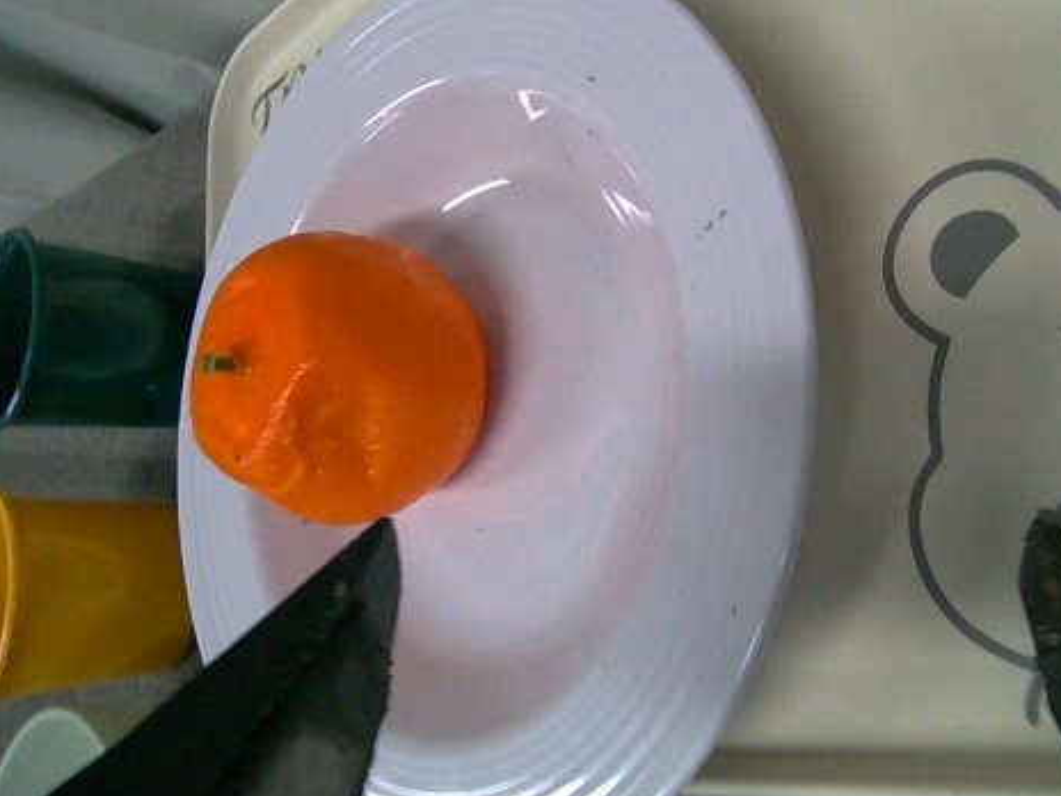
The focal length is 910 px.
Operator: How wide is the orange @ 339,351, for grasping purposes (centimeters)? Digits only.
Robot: 7.0
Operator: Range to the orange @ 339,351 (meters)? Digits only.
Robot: 0.205
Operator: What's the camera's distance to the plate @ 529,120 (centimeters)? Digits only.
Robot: 23.4
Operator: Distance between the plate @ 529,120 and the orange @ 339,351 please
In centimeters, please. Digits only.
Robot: 7.7
